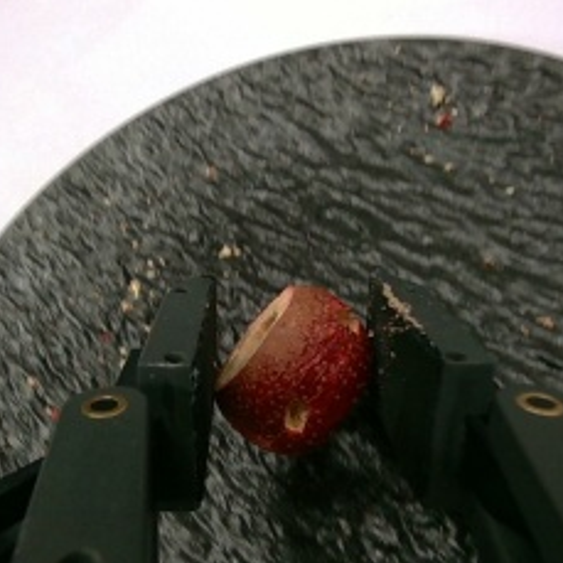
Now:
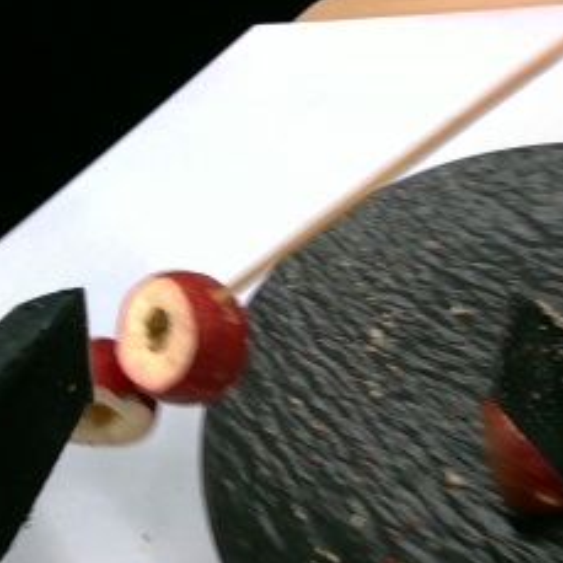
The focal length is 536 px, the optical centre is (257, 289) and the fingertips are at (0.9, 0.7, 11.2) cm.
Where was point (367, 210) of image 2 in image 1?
[137, 132]
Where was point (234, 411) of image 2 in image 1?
out of view
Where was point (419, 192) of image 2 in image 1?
[197, 108]
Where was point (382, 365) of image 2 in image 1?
[137, 326]
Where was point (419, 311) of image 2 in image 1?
[186, 255]
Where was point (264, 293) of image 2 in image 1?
[5, 243]
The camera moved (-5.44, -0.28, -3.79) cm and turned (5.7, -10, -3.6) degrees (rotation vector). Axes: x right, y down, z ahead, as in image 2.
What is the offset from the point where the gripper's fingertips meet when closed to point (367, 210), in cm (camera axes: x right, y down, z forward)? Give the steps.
Same point in image 1: (137, 132)
Lens distortion: small
Without the rotation = (137, 132) rotated by (-5.7, 10, 3.6) degrees = (242, 187)
Disparity in x = 242 - 367 = -125 px
Pixels from centre = 242 - 257 = -15 px
Depth = (focal length · move right - pixels from centre · move ahead) / disparity = (536 · (-5.44) - (-15) · (-3.79)) / (-125) = (-2915.84 - 56.85) / (-125) = -2972.69 / (-125) = 23.8 cm
Right of the camera = (x - centre x) · depth / focal length = (367 - 257) · 23.8 / 536 = 4.9 cm
Down from the camera = (y - centre y) · depth / focal length = (210 - 289) · 23.8 / 536 = -3.5 cm
From the fingertips = (right, down, depth) - fingertips = (4.9, -3.5, 23.8) - (0.9, 0.7, 11.2) = (4.0, -4.2, 12.6) cm
Between the fingers? no
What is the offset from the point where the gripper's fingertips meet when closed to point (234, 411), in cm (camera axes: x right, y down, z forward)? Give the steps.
Same point in image 1: out of view, so can't triangulate
Depth by eye ≈ 19.8 cm
Right of the camera = (x - centre x) · depth / focal length = (234 - 257) · 19.8 / 536 = -0.8 cm
Down from the camera = (y - centre y) · depth / focal length = (411 - 289) · 19.8 / 536 = 4.5 cm
From the fingertips = (right, down, depth) - fingertips = (-0.8, 4.5, 19.8) - (0.9, 0.7, 11.2) = (-1.7, 3.8, 8.6) cm
Between the fingers? no
